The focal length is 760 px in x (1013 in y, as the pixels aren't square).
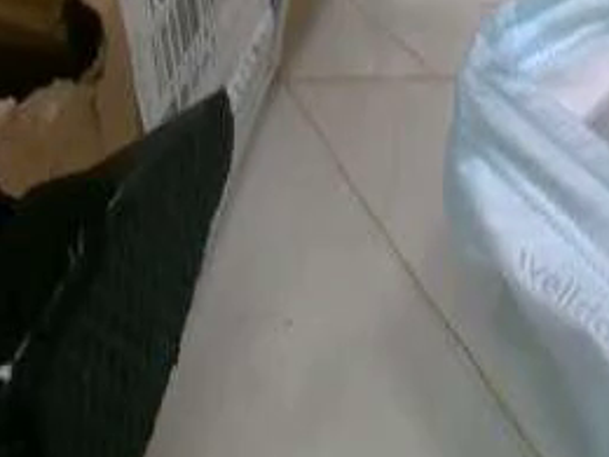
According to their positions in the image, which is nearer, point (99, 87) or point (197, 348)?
point (99, 87)

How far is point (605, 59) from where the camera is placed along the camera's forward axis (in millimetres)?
166

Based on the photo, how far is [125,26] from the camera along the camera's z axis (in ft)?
0.488

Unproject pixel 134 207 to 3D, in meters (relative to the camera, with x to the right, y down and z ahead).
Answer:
(-0.020, -0.002, 0.098)

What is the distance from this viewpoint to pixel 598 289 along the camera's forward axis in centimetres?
13.7

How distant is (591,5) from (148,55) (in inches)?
3.83

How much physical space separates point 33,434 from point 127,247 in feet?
0.071

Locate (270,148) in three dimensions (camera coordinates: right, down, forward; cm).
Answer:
(-1.0, -1.9, 23.8)

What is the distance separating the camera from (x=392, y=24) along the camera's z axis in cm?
27.2

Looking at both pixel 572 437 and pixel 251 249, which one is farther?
pixel 251 249

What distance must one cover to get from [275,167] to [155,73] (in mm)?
74

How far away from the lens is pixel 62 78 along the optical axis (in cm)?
15.8

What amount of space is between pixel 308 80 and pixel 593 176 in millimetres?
130

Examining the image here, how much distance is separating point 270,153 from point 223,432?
0.245ft

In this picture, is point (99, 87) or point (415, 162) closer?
point (99, 87)

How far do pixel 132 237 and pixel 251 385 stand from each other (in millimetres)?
96

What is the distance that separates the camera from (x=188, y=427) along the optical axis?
184mm

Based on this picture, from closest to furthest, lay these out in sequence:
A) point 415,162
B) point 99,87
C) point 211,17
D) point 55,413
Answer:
point 55,413 < point 99,87 < point 211,17 < point 415,162

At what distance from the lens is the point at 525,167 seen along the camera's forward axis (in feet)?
0.485

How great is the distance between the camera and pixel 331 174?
22.8cm

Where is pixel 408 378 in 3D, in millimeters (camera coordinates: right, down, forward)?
(25, 27, 184)

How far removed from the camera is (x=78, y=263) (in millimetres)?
88

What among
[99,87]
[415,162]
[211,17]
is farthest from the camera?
[415,162]
